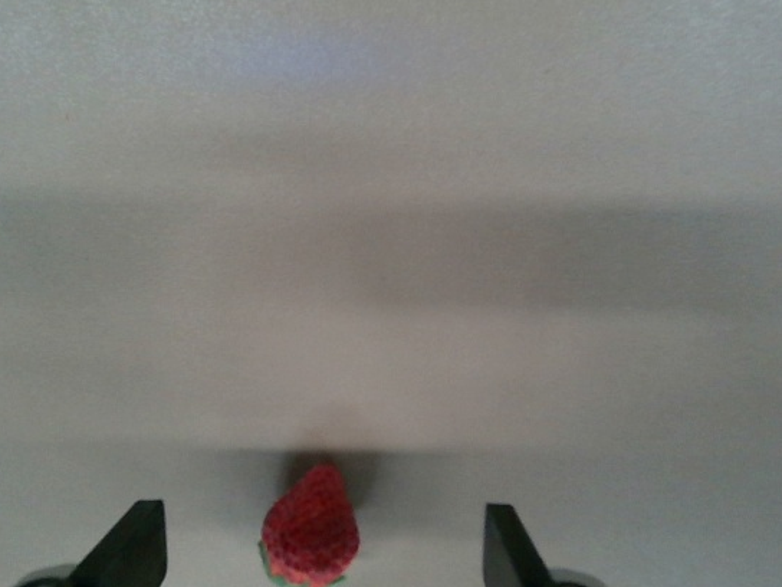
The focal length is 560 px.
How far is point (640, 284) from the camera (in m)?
0.161
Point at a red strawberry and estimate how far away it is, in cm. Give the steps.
Pixel: (311, 540)
Edge pixels: (261, 547), (352, 516)
Size in pixels = sqrt((352 - 261)^2 + (547 - 516)^2) = 96 px
Real size ≈ 3.0 cm
Depth = focal length * real size / size in pixels = 560 * 3.0 / 96 = 17.5 cm
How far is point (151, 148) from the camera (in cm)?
15.2
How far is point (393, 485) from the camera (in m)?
0.188
